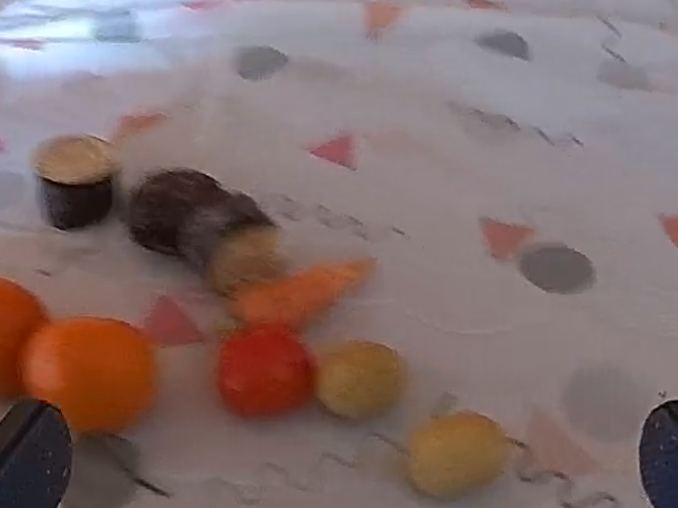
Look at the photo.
Query: From where this photo was taken, how far away is the yellow potato-like fruit at x=453, y=456? Use a full sentence.
Result: Relative to the camera, the yellow potato-like fruit at x=453, y=456 sits at a depth of 181 mm.
Query: I'm curious how wide the red tomato at x=264, y=365 is. Use a full sentence.
Result: Edge to edge, the red tomato at x=264, y=365 spans 30 mm.
Query: Guess how far the small carrot at x=296, y=298 is from the lens. Use a full sentence.
Result: From where the picture was taken, the small carrot at x=296, y=298 is about 234 mm away.
